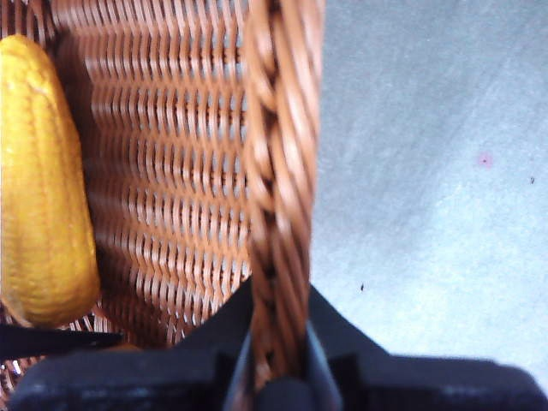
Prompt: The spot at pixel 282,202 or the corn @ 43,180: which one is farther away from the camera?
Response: corn @ 43,180

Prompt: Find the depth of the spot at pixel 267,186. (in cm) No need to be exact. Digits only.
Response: 9

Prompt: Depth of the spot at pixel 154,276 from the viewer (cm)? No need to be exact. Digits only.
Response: 20

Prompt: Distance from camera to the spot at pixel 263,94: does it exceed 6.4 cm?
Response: Yep.

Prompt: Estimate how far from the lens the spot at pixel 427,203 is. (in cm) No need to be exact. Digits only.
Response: 30

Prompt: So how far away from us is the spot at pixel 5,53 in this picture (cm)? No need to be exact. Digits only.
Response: 18

